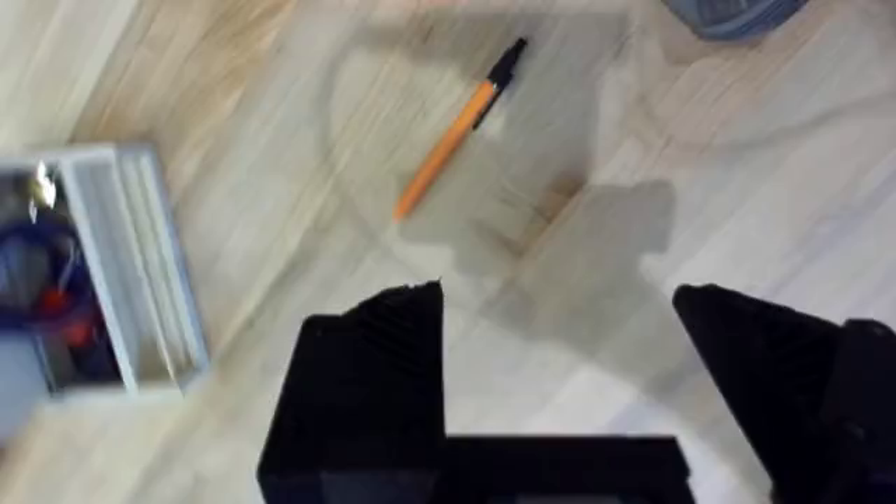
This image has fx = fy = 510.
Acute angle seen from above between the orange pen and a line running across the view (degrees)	52
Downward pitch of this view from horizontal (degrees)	74
